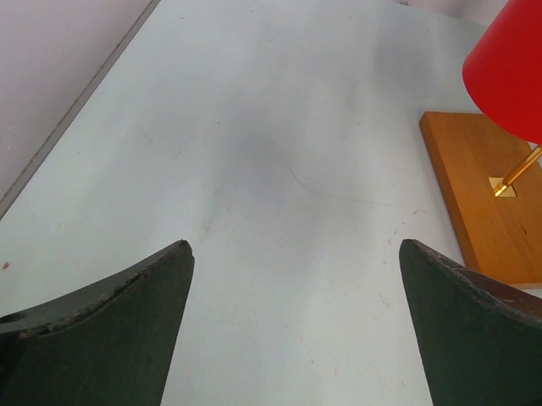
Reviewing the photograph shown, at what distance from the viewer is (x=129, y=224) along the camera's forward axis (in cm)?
33.3

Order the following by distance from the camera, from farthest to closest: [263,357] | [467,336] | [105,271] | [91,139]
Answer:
[91,139] → [105,271] → [263,357] → [467,336]

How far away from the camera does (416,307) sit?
0.408 ft

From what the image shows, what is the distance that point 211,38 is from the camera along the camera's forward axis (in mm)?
477

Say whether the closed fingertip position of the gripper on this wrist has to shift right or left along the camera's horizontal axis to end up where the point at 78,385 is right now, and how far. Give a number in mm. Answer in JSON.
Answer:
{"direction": "left", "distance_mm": 48}

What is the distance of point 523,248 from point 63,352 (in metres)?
0.378

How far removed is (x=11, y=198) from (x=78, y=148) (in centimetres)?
7.2

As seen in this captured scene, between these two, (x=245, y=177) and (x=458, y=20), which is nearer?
(x=245, y=177)

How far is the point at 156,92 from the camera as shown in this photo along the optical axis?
420 millimetres

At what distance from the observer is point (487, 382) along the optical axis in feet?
0.252

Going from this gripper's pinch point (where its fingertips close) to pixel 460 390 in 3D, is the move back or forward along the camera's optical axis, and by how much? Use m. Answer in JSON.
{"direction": "back", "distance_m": 0.059}

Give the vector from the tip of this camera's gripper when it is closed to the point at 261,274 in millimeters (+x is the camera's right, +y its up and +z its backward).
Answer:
(-17, -44, -168)

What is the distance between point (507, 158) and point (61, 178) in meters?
0.459

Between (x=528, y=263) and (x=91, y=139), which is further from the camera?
(x=91, y=139)

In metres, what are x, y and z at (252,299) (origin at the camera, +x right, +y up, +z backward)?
(-0.015, -0.080, -0.305)

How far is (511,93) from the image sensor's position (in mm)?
176

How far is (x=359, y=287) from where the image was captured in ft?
1.038

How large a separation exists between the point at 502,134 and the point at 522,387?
0.419 metres

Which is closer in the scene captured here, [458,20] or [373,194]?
[373,194]

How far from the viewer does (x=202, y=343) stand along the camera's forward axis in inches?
11.22

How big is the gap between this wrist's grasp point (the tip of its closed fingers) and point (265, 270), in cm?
17.6

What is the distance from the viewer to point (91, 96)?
1.342 feet

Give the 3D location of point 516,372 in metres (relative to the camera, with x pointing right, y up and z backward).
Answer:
(0.047, -0.033, -0.066)

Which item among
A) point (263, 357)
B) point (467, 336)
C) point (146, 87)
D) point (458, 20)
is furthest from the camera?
point (458, 20)

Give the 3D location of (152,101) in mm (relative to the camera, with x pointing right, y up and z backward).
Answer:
(-130, 111, -411)

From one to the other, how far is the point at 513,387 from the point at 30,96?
1.460 ft

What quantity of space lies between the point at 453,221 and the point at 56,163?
15.43 inches
